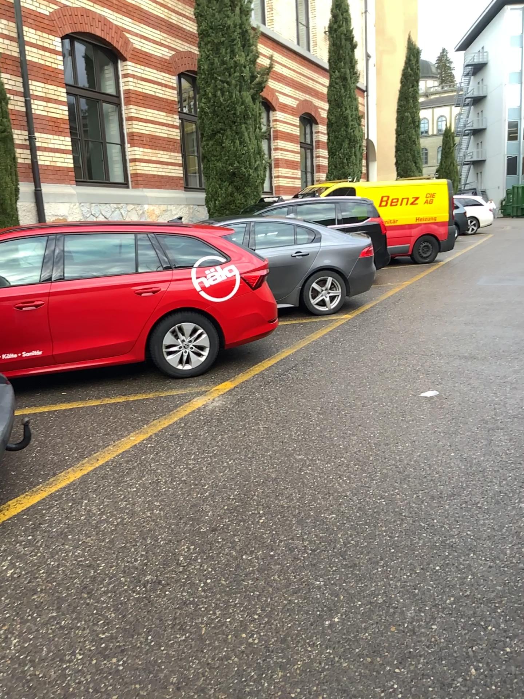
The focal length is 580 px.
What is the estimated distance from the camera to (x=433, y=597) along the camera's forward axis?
229 centimetres

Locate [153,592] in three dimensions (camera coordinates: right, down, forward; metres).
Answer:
(-0.44, 1.03, 2.38)

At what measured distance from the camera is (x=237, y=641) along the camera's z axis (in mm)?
2107

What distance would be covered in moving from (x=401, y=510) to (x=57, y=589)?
165 centimetres

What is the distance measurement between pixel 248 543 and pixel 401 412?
1.95 metres

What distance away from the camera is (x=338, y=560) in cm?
256

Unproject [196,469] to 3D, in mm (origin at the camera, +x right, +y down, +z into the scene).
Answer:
(-388, 771, 3500)

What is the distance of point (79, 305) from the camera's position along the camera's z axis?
195 inches

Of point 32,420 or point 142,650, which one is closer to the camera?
point 142,650

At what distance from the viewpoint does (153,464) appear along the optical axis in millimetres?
3590

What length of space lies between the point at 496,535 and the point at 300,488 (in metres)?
1.02

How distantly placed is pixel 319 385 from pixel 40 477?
2407mm

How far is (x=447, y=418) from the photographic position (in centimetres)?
410

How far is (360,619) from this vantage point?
7.17 ft

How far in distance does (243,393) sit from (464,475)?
2065 millimetres

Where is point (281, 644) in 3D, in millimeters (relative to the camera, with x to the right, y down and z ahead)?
(73, 1087, 2086)

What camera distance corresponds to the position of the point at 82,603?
234 centimetres

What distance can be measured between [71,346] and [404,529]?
3.31 metres

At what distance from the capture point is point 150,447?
3.83m
